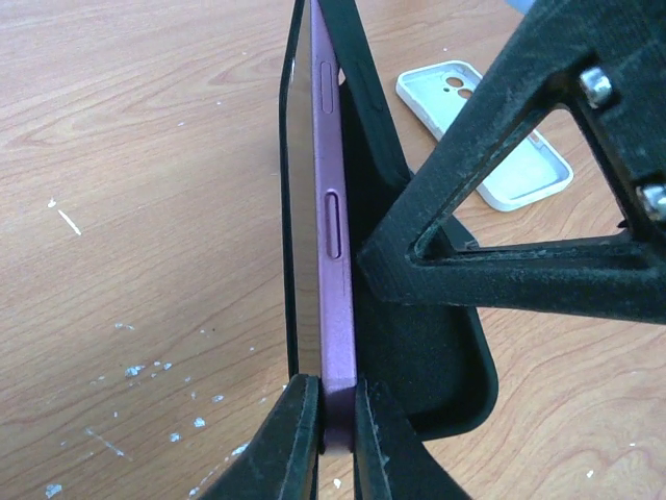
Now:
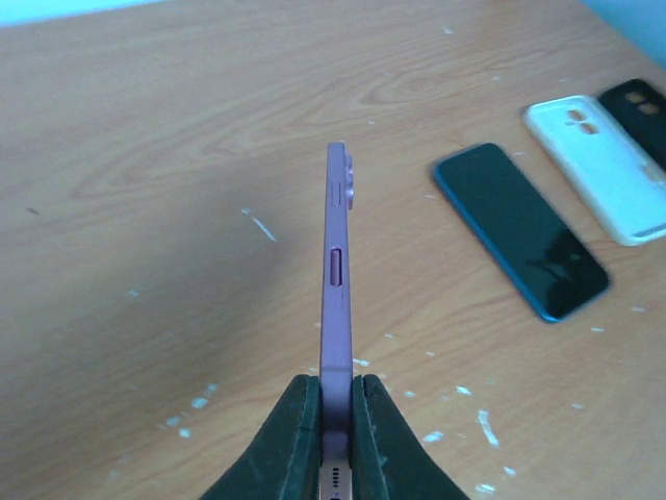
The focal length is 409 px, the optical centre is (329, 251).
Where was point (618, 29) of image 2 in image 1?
[514, 2]
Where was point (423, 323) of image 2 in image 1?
[248, 313]
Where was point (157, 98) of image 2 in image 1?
out of view
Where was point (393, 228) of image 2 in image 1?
[228, 211]
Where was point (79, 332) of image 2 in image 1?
out of view
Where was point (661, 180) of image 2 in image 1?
[546, 140]
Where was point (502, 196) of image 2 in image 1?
hidden
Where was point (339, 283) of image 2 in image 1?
moved
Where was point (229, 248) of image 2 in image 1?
[23, 246]
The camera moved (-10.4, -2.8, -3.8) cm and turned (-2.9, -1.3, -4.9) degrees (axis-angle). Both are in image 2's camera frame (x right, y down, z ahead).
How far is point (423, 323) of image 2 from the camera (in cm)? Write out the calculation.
Match in image 1: (248, 313)
Lens distortion: small
With the camera's turn undone = (248, 313) rotated by (2.9, 1.3, 4.9) degrees = (254, 285)
Shift in x = 254 - 423 = -169 px
Pixels from centre = 254 - 329 = -75 px
Depth = (focal length * move right - pixels from centre * move ahead) / shift = (409 * (-10.4) - (-75) * (-3.8)) / (-169) = (-4253.6 - 285) / (-169) = -4538.6 / (-169) = 26.9 cm
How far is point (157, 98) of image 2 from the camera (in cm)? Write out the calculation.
Match in image 1: out of view, so can't triangulate
Depth ~ 32.9 cm
